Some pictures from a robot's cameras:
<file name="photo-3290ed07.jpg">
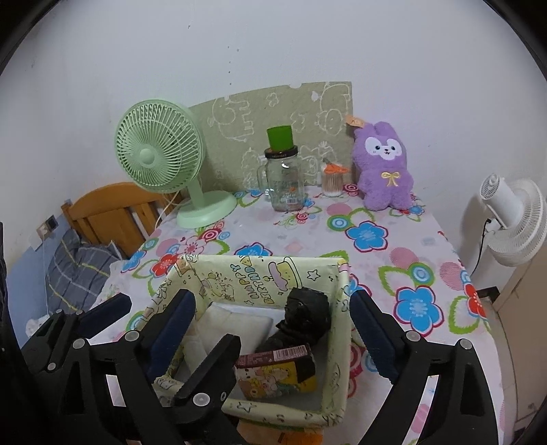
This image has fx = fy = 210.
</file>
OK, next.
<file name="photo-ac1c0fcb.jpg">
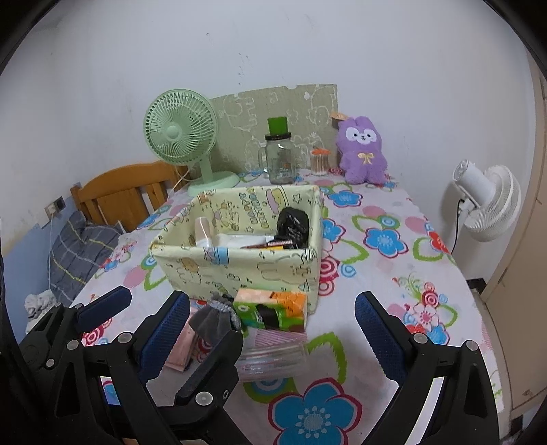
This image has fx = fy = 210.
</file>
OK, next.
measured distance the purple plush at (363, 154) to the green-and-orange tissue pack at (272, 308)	478 mm
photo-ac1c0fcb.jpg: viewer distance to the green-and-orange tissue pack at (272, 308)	200 mm
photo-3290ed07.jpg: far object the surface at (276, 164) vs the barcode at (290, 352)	the surface at (276, 164)
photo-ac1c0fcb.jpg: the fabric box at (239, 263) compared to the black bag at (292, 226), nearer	the fabric box
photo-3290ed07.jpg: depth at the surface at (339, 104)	433 mm
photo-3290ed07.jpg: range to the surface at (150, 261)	414 mm
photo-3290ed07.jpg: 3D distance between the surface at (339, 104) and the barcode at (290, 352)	526 mm
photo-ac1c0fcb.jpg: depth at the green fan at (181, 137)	452 mm
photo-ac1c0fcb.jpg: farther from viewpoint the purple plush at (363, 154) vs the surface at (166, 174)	the surface at (166, 174)
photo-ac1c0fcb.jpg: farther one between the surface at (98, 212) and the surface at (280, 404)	the surface at (98, 212)
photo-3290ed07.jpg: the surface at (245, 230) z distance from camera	450 mm
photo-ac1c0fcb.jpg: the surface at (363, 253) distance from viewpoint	309 mm
